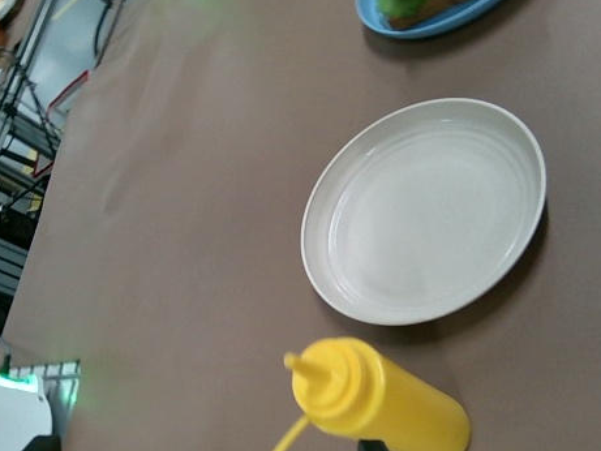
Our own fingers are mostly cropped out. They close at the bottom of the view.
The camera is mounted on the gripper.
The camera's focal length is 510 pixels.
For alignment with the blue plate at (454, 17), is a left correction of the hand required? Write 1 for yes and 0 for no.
0
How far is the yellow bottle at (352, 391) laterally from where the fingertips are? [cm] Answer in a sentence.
Measured sideways from the fingers, the position of the yellow bottle at (352, 391) is 6.0cm right.
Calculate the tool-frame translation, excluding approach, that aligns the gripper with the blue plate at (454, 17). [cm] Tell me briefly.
Move 20.0cm right and 24.9cm up.
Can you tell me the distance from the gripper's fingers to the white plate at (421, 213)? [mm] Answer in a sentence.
Measured at the fingertips, my distance to the white plate at (421, 213) is 311mm.
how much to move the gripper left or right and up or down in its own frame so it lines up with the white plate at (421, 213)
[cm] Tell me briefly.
It's 15.7cm right and 7.4cm up.
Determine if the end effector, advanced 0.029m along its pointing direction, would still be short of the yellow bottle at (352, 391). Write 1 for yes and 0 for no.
1
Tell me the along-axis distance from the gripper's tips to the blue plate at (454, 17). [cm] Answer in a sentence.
The blue plate at (454, 17) lies ahead of the gripper tips, along the gripper axis, by 31.6cm.
